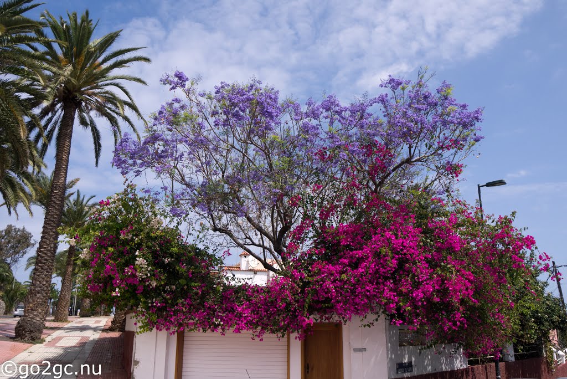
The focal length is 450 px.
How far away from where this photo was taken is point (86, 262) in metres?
11.8

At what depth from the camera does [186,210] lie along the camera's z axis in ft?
48.1

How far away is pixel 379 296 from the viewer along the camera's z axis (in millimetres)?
11008

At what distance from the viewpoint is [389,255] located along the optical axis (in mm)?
11117

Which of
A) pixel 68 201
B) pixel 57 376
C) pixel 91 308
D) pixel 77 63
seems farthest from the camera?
pixel 68 201

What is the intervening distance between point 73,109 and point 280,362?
13.9m

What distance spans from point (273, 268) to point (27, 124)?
1275 centimetres

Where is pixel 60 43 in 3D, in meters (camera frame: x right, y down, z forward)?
(-7.90, -5.16, 15.91)

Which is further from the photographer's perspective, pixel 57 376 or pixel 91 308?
pixel 57 376

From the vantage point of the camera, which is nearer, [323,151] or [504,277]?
[504,277]

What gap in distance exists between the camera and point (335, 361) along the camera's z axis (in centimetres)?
1276

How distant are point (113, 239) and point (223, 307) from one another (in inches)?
133

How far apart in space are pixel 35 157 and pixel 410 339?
1550 cm

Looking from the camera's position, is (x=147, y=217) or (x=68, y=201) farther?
(x=68, y=201)

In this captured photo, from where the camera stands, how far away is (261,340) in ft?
41.8

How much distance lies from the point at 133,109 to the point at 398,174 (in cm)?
1193

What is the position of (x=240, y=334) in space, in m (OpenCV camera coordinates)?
(-1.28, 4.33, 13.45)

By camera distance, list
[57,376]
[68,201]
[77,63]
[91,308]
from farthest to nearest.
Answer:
[68,201], [77,63], [57,376], [91,308]

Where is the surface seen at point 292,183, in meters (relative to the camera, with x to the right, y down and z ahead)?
(0.29, -0.20, 14.44)

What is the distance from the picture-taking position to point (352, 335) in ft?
40.8

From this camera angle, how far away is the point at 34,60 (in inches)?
585

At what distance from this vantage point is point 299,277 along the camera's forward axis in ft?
39.0

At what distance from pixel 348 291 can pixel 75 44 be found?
15257 mm
